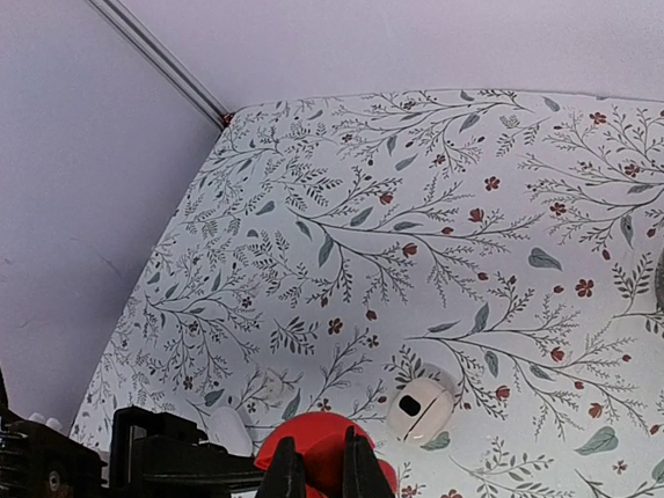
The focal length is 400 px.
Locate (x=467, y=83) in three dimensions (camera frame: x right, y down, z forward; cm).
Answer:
(16.9, -20.4, 44.2)

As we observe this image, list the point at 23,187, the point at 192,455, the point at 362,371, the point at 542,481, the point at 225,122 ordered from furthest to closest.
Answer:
the point at 225,122 → the point at 23,187 → the point at 362,371 → the point at 542,481 → the point at 192,455

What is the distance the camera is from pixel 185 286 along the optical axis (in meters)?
0.53

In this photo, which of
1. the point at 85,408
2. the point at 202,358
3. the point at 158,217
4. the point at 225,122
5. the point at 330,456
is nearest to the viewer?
the point at 330,456

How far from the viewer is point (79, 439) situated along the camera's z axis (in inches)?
19.79

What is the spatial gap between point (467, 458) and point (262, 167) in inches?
18.53

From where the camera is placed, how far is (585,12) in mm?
274

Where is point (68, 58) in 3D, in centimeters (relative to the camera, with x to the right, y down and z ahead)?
(-42.8, -31.4, 49.5)

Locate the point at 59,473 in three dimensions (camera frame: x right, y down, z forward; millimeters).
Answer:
(-90, 75, 94)

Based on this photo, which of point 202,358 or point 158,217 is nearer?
point 202,358

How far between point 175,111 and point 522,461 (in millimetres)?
752

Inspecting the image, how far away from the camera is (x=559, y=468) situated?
0.749ft

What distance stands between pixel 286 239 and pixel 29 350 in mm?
497

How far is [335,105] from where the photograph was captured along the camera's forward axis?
561 mm

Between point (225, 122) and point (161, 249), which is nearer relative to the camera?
point (161, 249)

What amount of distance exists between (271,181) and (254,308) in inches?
7.57

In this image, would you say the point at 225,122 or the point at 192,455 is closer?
the point at 192,455

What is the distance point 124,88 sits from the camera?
58.9 centimetres

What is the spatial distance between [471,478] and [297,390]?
0.609 feet

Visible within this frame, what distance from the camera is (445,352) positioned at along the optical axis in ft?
1.05

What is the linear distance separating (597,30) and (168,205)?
2.374 feet

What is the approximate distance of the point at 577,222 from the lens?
0.31 metres

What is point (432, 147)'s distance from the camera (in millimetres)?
433
